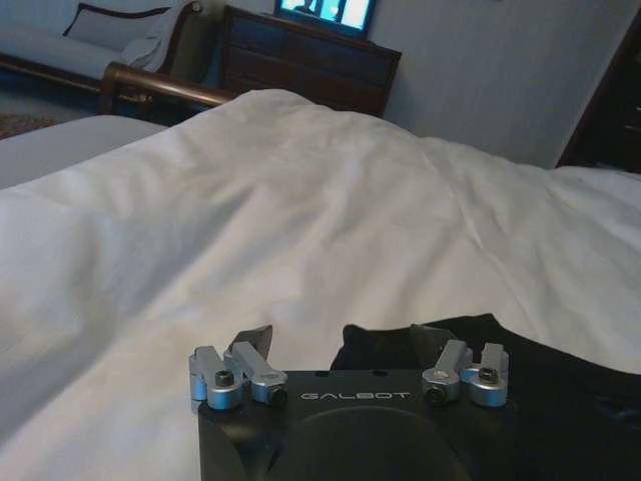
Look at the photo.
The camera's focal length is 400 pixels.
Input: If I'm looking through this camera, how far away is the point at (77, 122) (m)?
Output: Looks like 1.090 meters.
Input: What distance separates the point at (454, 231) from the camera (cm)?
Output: 50.8 centimeters or so.
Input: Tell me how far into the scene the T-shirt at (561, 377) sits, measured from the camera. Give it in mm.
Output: Maybe 283 millimeters.
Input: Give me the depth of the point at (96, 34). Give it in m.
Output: It's roughly 2.862 meters from the lens.
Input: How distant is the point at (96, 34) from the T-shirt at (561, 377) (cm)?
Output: I get 355.6 centimeters.
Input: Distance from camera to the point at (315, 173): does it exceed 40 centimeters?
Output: yes
